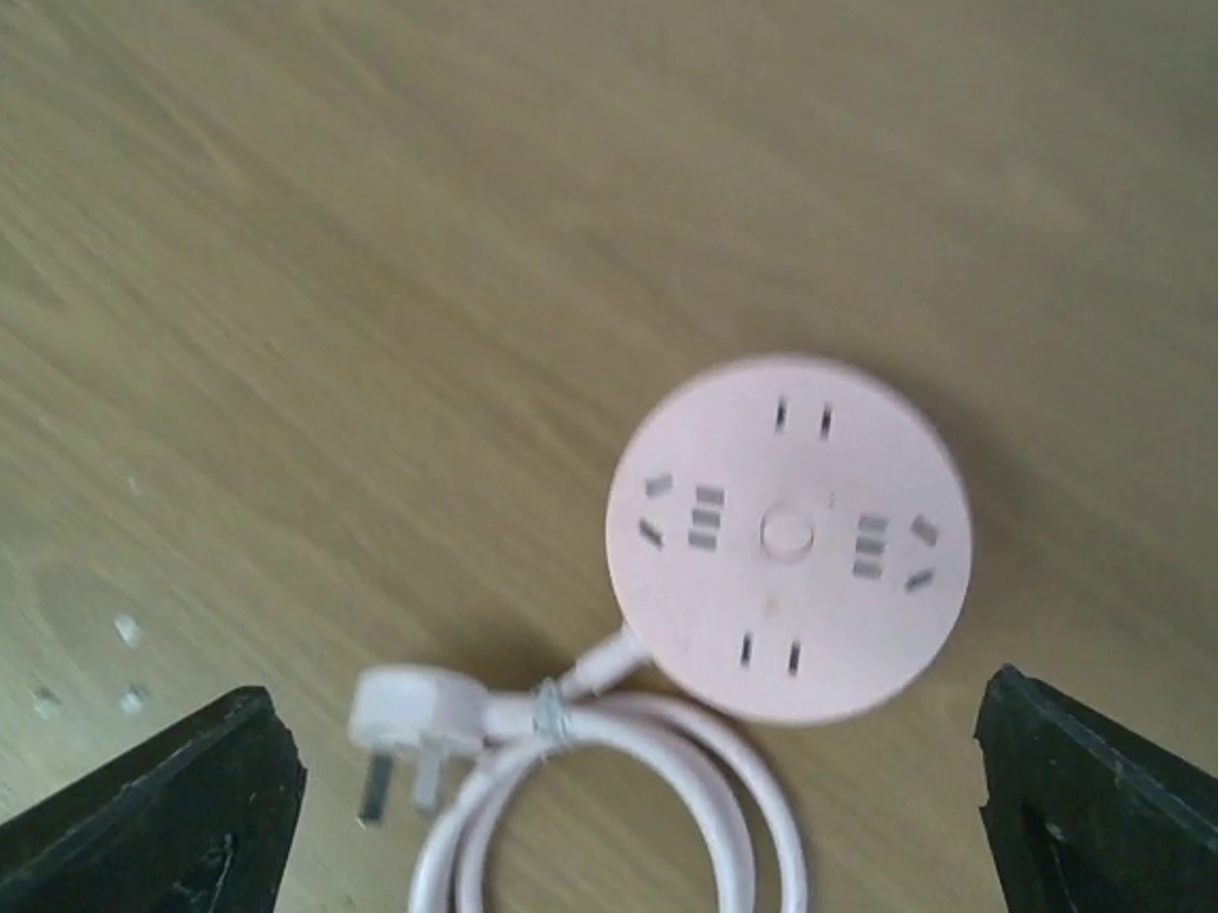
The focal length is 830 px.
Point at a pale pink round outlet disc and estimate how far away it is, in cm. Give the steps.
Position in the image: (789, 515)
Edges: (606, 540), (971, 540)
Apparent span = 971 - 606 = 365 px
True span ≈ 9.8 cm
Depth = focal length * true span / apparent span = 830 * 9.8 / 365 = 22.3 cm
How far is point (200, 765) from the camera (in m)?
0.076
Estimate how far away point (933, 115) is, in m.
0.286
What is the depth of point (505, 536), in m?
0.256
